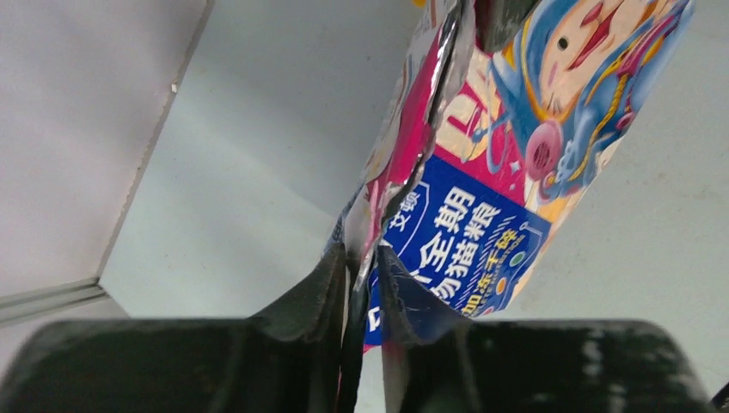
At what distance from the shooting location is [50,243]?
21.17 inches

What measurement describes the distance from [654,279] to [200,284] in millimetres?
548

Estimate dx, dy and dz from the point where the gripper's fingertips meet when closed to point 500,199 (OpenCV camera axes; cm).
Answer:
(6.9, -2.2, 3.5)

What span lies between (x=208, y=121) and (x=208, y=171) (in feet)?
0.23

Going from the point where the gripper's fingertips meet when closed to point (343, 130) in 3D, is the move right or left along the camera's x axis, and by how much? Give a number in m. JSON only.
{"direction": "left", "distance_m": 0.026}

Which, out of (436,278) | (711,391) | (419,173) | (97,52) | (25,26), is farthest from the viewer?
(97,52)

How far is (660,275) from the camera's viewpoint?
0.33 metres

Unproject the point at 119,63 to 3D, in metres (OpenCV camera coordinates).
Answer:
(-0.320, -0.187, 0.474)

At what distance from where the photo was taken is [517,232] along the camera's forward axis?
8.11 inches

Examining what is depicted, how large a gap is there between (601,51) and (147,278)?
2.092ft

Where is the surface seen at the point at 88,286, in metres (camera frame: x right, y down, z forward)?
(-0.477, 0.136, 0.625)

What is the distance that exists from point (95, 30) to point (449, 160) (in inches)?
19.20

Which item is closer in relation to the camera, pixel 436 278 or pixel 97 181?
pixel 436 278

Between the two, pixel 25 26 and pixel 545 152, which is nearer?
pixel 545 152

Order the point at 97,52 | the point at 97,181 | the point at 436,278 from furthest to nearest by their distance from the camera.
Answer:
the point at 97,181, the point at 97,52, the point at 436,278

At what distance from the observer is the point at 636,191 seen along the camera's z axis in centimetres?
33.8

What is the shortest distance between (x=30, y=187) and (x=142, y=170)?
13.7 cm

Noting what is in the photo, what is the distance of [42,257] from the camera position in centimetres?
54.1

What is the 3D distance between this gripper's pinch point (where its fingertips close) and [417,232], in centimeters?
3.0

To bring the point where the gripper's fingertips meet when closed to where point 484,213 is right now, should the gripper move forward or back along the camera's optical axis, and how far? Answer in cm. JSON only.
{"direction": "forward", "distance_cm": 3.2}

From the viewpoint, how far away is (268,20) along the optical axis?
0.48 meters

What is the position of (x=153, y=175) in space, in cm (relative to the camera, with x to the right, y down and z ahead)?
(-32.8, -4.8, 56.3)

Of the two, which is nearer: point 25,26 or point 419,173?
point 419,173

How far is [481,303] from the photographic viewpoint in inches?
8.48

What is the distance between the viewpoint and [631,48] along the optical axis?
0.616 ft

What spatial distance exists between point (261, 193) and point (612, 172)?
15.68 inches

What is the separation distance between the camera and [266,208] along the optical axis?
0.49m
